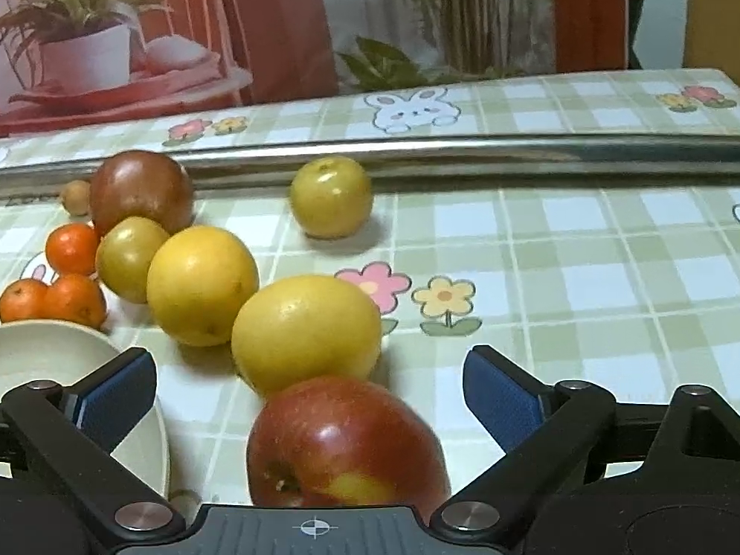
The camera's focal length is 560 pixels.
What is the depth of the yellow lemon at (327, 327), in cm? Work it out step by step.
Actual size ~ 5.9 cm
Edges: (231, 345), (380, 318)
Size in pixels = sqrt((380 - 231)**2 + (345 - 318)**2) = 151 px
Depth = focal length * actual size / size in pixels = 560 * 5.9 / 151 = 21.9 cm
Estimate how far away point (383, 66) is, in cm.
67.4
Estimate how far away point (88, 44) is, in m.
0.680
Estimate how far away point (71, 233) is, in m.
0.321
